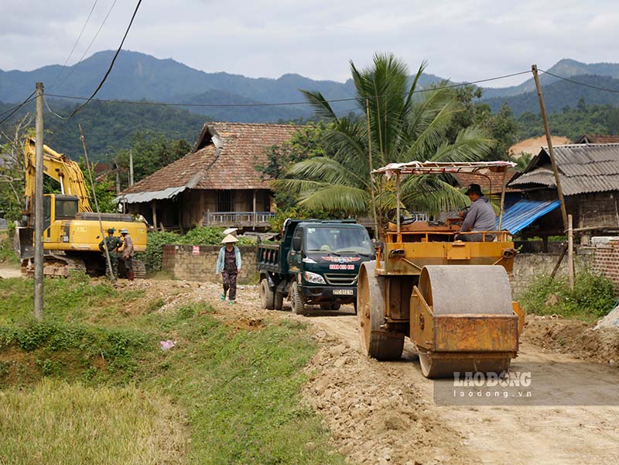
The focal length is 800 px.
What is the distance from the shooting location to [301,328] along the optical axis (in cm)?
1539

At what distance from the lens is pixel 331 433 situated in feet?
29.2

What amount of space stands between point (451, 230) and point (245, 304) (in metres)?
10.6

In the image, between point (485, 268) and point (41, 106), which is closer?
point (485, 268)

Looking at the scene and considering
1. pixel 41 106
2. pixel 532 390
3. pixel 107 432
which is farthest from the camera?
pixel 41 106

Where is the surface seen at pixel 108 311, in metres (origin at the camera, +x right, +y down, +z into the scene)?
(-5.78, 2.26, 23.01)

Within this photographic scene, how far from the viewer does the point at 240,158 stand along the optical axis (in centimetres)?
4057

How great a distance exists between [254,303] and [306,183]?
20.2 ft

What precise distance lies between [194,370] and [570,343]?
7.04m

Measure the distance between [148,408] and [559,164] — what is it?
22.0m

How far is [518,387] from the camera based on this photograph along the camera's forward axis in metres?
9.62

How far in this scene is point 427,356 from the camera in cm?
983

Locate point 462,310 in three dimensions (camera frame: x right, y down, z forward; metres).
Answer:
(1.76, 0.90, 9.19)

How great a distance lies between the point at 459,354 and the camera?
9249 millimetres

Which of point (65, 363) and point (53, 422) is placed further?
point (65, 363)

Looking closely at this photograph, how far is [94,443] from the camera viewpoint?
11679 mm

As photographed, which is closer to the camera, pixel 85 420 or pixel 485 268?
pixel 485 268

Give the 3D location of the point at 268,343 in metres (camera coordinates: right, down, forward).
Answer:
(-0.74, 2.01, 14.48)

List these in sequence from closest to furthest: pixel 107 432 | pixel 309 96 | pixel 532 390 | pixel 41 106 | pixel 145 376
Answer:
pixel 532 390 → pixel 107 432 → pixel 145 376 → pixel 41 106 → pixel 309 96

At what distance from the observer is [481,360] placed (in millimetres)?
9473

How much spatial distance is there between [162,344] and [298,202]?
998cm

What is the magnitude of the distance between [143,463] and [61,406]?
4.16m

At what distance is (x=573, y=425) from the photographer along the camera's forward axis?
7889 mm
